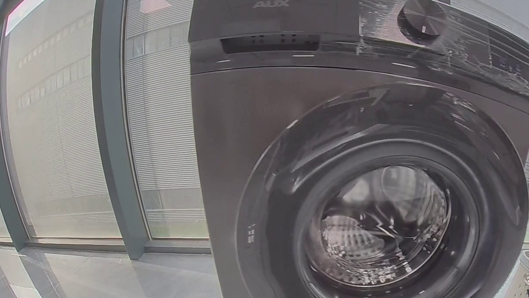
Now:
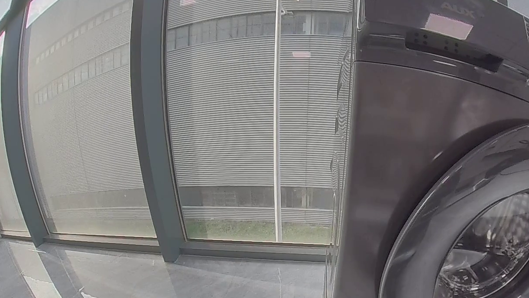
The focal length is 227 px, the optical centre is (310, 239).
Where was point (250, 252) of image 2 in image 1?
[207, 249]
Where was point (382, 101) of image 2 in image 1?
[214, 105]
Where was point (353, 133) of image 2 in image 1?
[198, 135]
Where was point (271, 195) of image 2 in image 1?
hidden
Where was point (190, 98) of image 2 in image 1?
[147, 105]
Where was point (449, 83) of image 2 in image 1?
[271, 76]
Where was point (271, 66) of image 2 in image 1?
hidden
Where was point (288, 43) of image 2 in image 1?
hidden
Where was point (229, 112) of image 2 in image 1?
[181, 117]
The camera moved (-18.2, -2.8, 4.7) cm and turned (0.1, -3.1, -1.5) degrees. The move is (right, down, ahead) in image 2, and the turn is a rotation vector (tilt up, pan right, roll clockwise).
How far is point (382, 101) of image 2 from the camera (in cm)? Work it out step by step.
Match in image 1: (214, 105)
Lens distortion: too large to triangulate
Depth by eye ≈ 21.5 cm
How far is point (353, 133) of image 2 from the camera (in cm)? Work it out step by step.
Match in image 1: (198, 135)
Lens distortion: too large to triangulate
Depth by eye ≈ 23.7 cm
